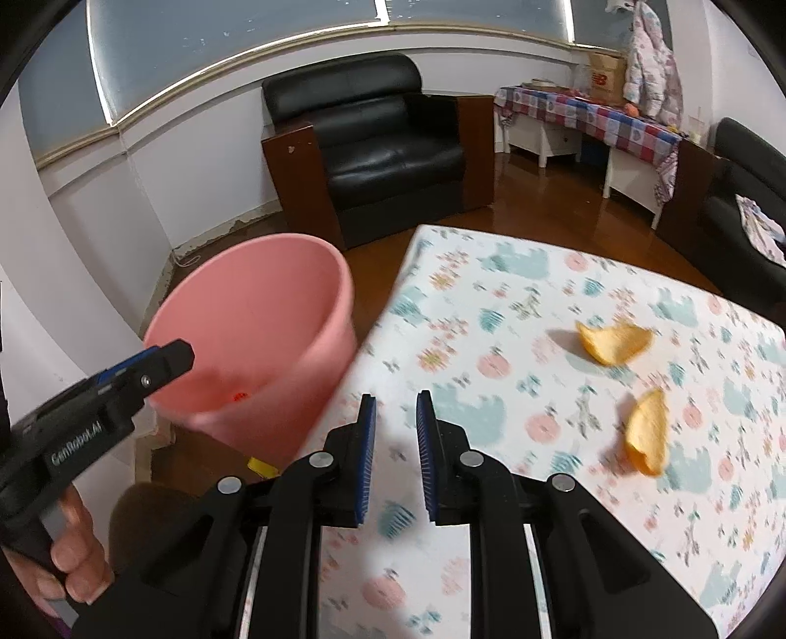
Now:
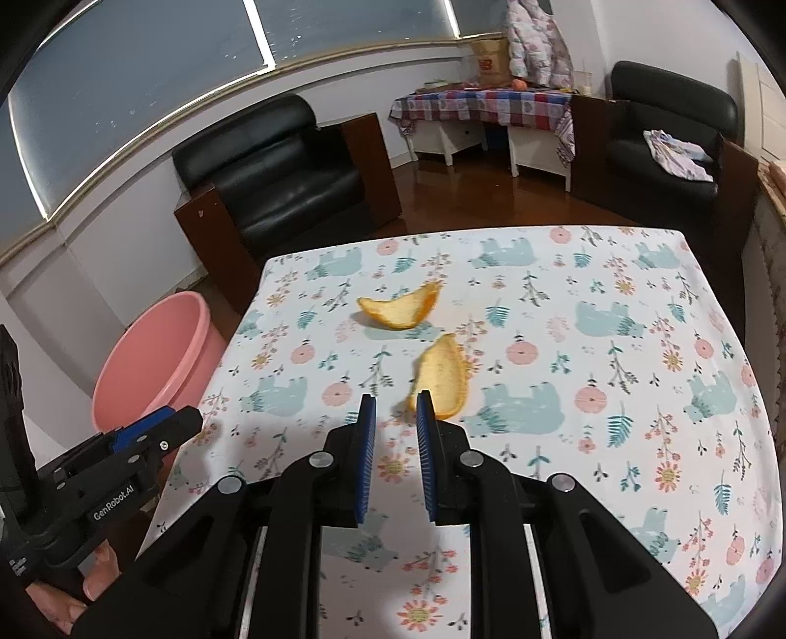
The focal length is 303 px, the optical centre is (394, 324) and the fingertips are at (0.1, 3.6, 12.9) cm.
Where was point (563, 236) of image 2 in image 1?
[716, 307]
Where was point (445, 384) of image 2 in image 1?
[647, 436]
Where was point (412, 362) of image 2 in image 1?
[616, 406]
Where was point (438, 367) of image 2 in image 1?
[644, 419]
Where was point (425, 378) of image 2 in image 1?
[632, 427]
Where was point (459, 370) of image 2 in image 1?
[661, 426]
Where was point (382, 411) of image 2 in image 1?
[589, 454]
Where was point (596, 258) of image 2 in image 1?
[734, 337]
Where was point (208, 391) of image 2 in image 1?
[351, 385]
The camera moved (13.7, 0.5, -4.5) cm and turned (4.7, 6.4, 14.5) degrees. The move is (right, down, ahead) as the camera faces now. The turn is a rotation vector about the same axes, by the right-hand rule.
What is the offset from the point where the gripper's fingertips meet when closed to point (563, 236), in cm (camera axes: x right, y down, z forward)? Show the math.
Match in image 1: (716, 307)
Lens distortion: too large to triangulate
Estimated depth: about 26.7 cm
Right of the camera: about 17.3 cm
Down from the camera: about -9.0 cm
Offset = (right, down, depth) - fingertips = (17.3, -9.0, 26.7) - (0.1, 3.6, 12.9) = (17.2, -12.6, 13.8) cm
Between the fingers? no
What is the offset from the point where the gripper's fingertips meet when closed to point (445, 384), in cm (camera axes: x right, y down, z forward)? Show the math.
Match in image 1: (647, 436)
Lens distortion: too large to triangulate
Estimated depth: about 19.7 cm
Right of the camera = (x - centre x) * depth / focal length = (445 - 394) * 19.7 / 303 = 3.3 cm
Down from the camera = (y - centre y) * depth / focal length = (384 - 324) * 19.7 / 303 = 3.9 cm
Offset = (right, down, depth) - fingertips = (3.3, 3.9, 19.7) - (0.1, 3.6, 12.9) = (3.2, 0.3, 6.8) cm
Between the fingers? no
